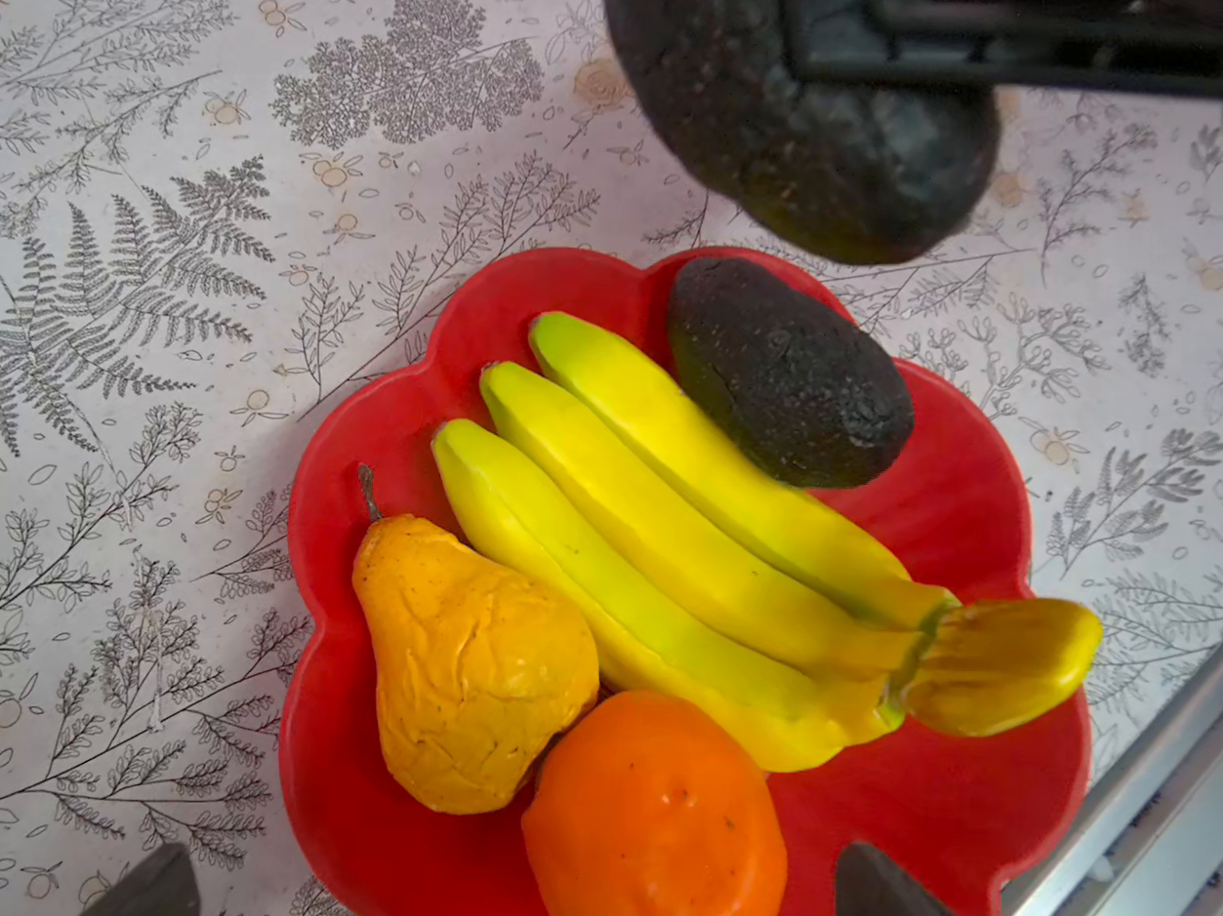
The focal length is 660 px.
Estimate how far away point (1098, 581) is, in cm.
26.9
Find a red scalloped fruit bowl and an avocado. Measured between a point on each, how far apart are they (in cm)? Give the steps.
Red scalloped fruit bowl: at (955, 804), depth ≈ 20.2 cm
Avocado: at (798, 385), depth ≈ 20.5 cm
Difference in the image plane ≈ 13.0 cm
Depth difference = 20.5 - 20.2 = 0.3 cm
Straight-line distance = √(difference in the image plane² + depth difference²) = √(13.0² + 0.3²) = 13.0 cm
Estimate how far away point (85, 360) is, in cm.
26.7
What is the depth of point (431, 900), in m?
0.180
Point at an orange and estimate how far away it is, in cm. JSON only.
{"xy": [649, 820], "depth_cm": 16.5}
